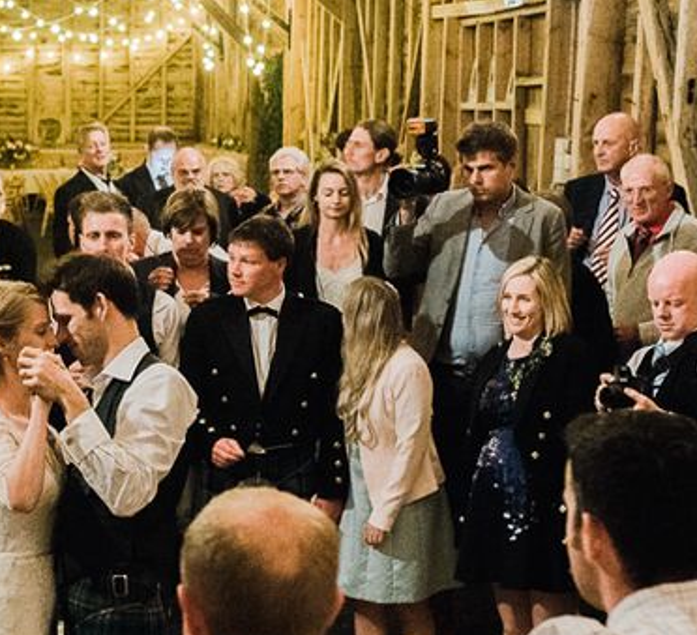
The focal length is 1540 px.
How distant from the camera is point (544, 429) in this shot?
167 inches

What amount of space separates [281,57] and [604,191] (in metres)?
15.3

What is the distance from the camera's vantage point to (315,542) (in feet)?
5.68

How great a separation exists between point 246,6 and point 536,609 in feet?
62.3

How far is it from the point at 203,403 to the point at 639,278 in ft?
5.41

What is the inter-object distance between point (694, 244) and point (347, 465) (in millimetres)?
1480

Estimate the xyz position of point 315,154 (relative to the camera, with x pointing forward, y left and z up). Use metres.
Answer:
(18.23, 0.39, 1.92)

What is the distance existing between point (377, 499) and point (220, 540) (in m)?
2.75

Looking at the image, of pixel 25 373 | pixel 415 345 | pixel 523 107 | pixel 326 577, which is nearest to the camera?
pixel 326 577

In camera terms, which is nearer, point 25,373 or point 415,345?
point 25,373

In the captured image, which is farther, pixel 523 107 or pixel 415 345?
pixel 523 107

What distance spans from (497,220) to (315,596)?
3.57 metres

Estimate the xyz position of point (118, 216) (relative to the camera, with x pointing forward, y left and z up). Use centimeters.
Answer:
(509, 76, 34)

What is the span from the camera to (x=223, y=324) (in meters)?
4.51

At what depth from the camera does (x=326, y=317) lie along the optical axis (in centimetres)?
453

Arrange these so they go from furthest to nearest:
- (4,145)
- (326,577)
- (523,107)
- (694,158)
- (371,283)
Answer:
(4,145) > (523,107) > (694,158) > (371,283) > (326,577)

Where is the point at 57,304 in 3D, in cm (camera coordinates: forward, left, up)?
(358, 68, 3)

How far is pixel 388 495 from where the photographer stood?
173 inches

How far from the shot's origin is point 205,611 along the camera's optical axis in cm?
170

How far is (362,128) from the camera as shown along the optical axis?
20.6ft

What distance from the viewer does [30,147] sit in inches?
1100

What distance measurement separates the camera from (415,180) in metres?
6.09

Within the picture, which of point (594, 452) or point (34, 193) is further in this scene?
point (34, 193)
